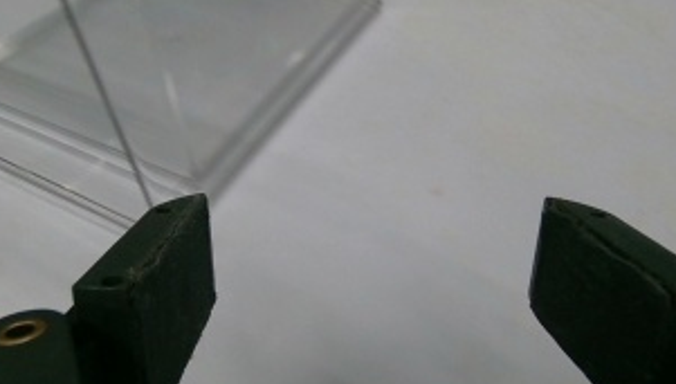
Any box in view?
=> yes
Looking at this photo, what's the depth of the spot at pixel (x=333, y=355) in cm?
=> approx. 14.4cm
